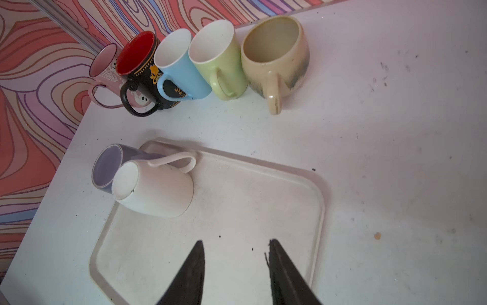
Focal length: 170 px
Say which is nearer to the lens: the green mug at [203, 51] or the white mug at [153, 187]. It looks like the white mug is nearer.
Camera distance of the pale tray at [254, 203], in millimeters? The pale tray at [254, 203] sits about 255 mm away.
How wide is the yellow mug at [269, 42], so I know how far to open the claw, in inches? Approximately 3.6 in.
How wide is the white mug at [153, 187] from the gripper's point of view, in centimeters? Maybe 7.8 cm.
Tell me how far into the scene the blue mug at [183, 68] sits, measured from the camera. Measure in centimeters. Maybe 29.6 cm.
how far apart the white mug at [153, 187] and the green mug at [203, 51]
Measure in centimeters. Best guess: 22.3 cm.
